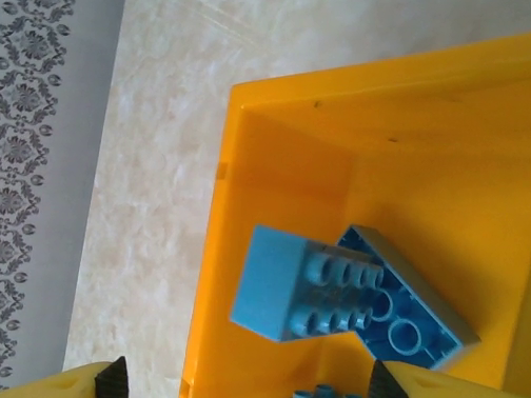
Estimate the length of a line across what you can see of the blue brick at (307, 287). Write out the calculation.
Actual size ~ 3.3 cm
Edges: (294, 339), (320, 244)
Size in the image = sqrt((320 - 294)**2 + (339 - 244)**2) = 98 px
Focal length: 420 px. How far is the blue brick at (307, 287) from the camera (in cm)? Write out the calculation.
Distance from the camera = focal length * actual size / size in the image = 420 * 3.3 / 98 = 14.1 cm
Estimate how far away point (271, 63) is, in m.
0.266
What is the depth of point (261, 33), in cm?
27.6
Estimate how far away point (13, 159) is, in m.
0.473
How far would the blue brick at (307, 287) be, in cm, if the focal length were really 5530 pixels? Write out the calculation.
Distance from the camera = focal length * actual size / size in the image = 5530 * 3.3 / 98 = 186.2 cm
